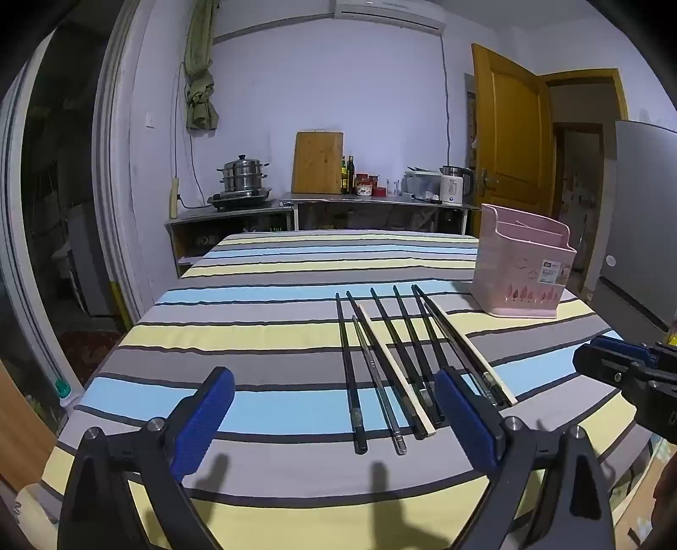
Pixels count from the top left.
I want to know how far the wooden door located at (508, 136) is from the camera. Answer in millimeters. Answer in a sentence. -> From where the picture was taken, the wooden door located at (508, 136) is about 1230 mm away.
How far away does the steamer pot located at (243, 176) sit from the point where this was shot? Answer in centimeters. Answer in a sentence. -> Seen from the camera, the steamer pot located at (243, 176) lies at a depth of 131.1 cm.
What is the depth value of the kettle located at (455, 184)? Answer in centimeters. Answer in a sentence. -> The range from the camera to the kettle located at (455, 184) is 129.5 cm.
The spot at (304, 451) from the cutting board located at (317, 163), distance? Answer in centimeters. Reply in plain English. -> Straight-line distance, the spot at (304, 451) to the cutting board located at (317, 163): 172.0 cm.
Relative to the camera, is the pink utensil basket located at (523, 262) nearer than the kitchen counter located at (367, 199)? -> Yes
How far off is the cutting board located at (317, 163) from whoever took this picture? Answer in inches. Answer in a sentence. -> From where the picture was taken, the cutting board located at (317, 163) is about 61.6 in away.
